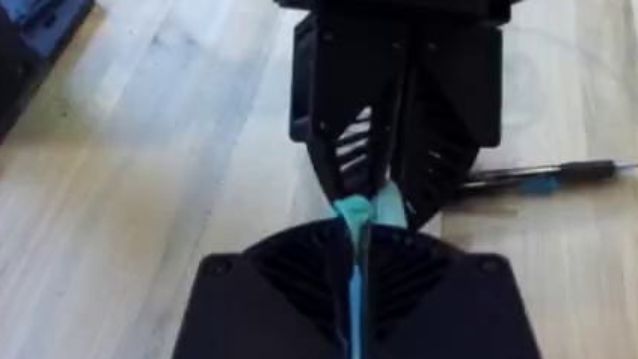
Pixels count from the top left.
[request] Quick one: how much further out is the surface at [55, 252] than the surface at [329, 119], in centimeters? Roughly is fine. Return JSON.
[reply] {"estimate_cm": 11}
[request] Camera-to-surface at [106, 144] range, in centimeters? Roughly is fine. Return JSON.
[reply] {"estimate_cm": 37}
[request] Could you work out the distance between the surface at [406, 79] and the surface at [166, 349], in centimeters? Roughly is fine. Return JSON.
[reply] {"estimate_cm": 18}
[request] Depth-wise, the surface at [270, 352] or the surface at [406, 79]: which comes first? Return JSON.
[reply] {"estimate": "surface at [270, 352]"}
